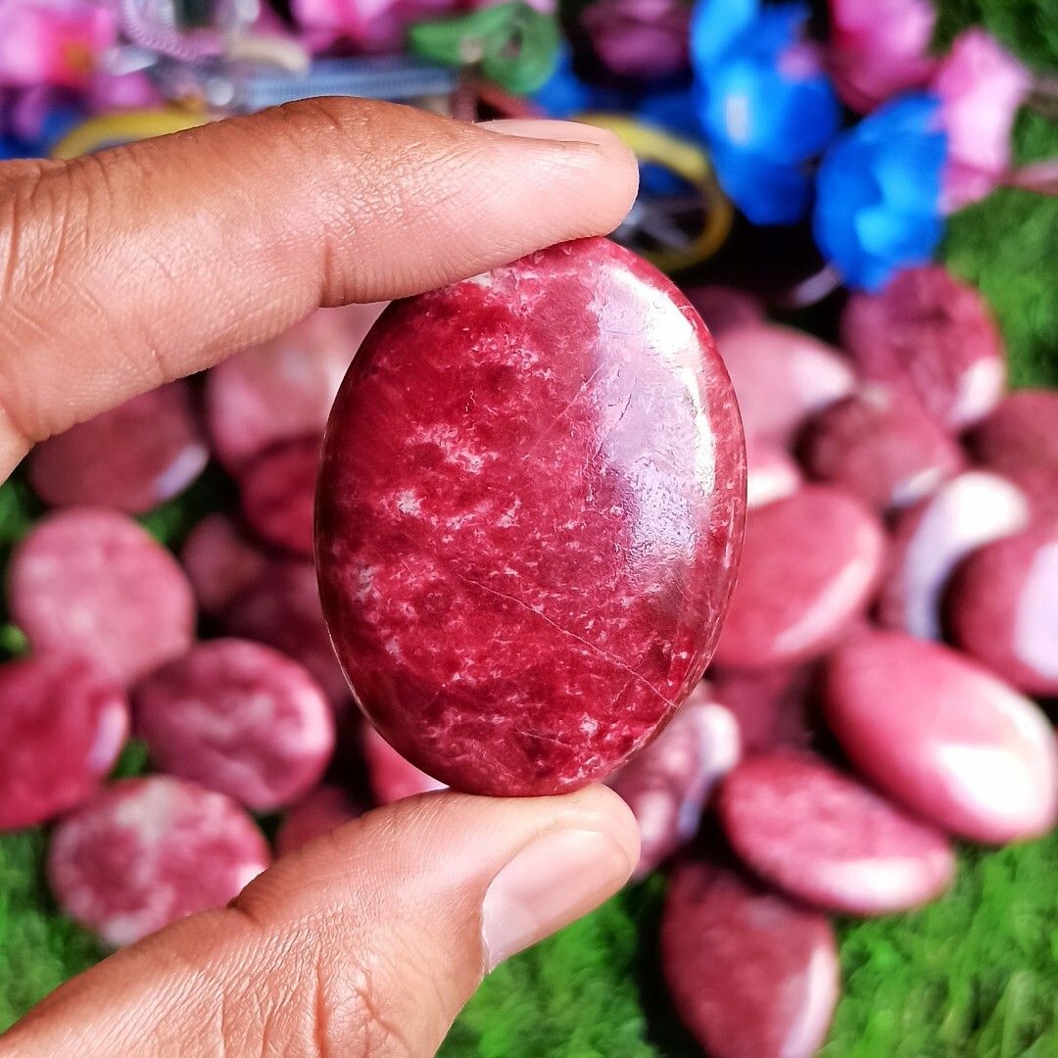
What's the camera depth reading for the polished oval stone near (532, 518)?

162 mm.

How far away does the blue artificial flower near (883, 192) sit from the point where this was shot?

242 mm.

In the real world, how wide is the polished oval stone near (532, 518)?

42 mm.

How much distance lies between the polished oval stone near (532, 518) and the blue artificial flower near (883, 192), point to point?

107 mm.

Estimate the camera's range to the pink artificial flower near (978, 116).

246 mm.

